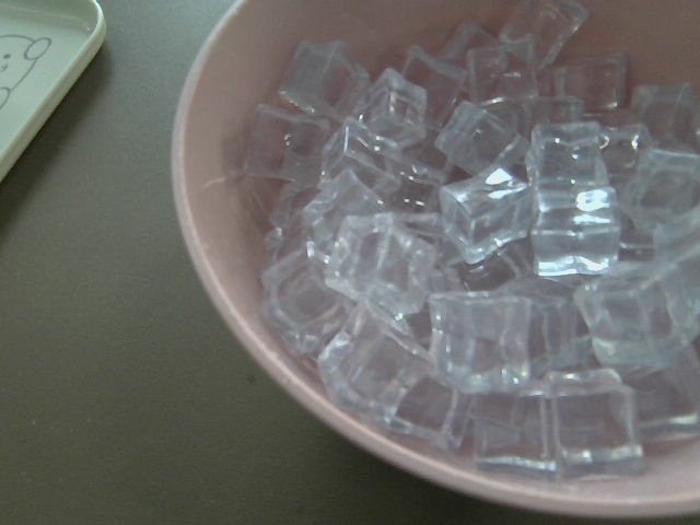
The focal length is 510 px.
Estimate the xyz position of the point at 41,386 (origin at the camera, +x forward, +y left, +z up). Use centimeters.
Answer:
(20.7, 12.6, -5.0)

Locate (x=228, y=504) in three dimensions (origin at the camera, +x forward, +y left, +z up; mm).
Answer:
(186, 45, -87)

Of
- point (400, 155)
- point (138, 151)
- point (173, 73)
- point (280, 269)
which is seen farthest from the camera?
point (173, 73)

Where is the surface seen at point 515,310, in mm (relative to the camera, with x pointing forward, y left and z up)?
(140, -46, -12)

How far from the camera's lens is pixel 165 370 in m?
0.21

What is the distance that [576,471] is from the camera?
0.13m

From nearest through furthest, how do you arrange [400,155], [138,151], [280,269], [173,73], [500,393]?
[500,393]
[280,269]
[400,155]
[138,151]
[173,73]

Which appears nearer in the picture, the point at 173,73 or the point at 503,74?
the point at 503,74

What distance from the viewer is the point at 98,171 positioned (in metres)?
0.26

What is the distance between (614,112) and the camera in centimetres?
19.7

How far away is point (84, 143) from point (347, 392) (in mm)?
210

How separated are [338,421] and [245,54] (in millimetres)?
126

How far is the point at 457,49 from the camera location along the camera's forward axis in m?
0.21

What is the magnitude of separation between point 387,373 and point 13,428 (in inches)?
6.26

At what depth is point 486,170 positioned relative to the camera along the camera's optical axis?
178 mm

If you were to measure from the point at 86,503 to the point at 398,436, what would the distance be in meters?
0.13

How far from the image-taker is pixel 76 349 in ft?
0.70

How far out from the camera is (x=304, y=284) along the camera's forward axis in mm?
152

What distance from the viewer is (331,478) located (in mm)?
189

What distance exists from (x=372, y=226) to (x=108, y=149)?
179 mm

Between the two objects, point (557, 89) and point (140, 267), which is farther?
point (140, 267)

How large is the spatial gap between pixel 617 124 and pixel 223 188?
5.84 inches
